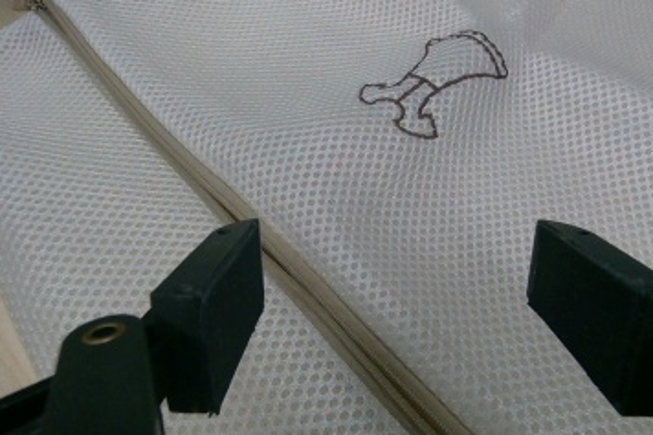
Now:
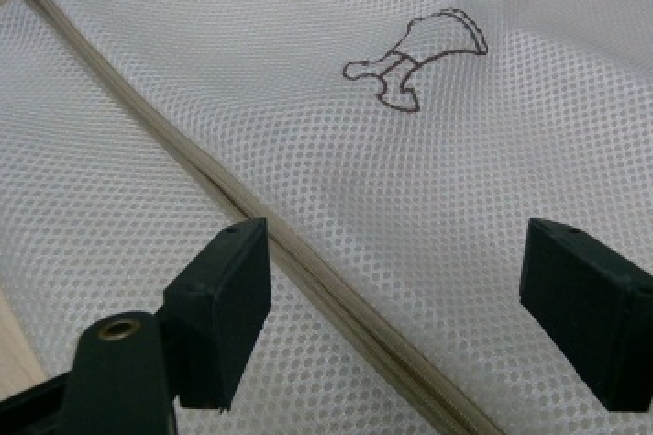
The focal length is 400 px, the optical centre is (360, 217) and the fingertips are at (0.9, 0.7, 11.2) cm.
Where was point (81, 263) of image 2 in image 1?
[77, 273]
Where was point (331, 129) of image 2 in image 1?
[347, 156]
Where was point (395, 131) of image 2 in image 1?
[412, 158]
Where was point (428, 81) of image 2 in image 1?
[446, 107]
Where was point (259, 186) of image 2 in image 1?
[271, 214]
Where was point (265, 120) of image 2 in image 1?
[279, 146]
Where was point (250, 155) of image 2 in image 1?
[264, 182]
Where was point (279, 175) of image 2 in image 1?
[294, 204]
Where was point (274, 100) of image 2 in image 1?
[289, 124]
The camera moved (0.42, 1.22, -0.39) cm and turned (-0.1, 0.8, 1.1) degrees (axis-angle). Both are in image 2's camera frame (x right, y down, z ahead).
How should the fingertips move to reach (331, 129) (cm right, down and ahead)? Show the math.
Same point in image 1: (347, 156)
Lens distortion: small
With the camera's turn undone = (347, 156) rotated by (0.1, -0.8, -1.1) degrees = (340, 156)
Shift in y = 156 - 129 = 27 px
Pixels from centre = 156 - 217 = -61 px
Depth = (focal length * move down - pixels from centre * move ahead) / shift = (400 * 1.22 - (-61) * (-0.39)) / 27 = (488 - 23.79) / 27 = 464.21 / 27 = 17.2 cm
Right of the camera = (x - centre x) * depth / focal length = (331 - 360) * 17.2 / 400 = -1.2 cm
Down from the camera = (y - centre y) * depth / focal length = (129 - 217) * 17.2 / 400 = -3.8 cm
Offset = (right, down, depth) - fingertips = (-1.2, -3.8, 17.2) - (0.9, 0.7, 11.2) = (-2.1, -4.5, 6.0) cm
Is that point where the fingertips would close? no
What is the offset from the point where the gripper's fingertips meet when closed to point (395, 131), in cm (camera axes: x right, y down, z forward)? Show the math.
Same point in image 1: (412, 158)
Lens distortion: small
With the camera's turn undone = (412, 158) rotated by (0.1, -0.8, -1.1) degrees = (405, 156)
Shift in y = 156 - 131 = 25 px
Pixels from centre = 156 - 217 = -61 px
Depth = (focal length * move down - pixels from centre * move ahead) / shift = (400 * 1.22 - (-61) * (-0.39)) / 25 = (488 - 23.79) / 25 = 464.21 / 25 = 18.6 cm
Right of the camera = (x - centre x) * depth / focal length = (395 - 360) * 18.6 / 400 = 1.6 cm
Down from the camera = (y - centre y) * depth / focal length = (131 - 217) * 18.6 / 400 = -4.0 cm
Offset = (right, down, depth) - fingertips = (1.6, -4.0, 18.6) - (0.9, 0.7, 11.2) = (0.7, -4.7, 7.4) cm
Is that point where the fingertips would close? no
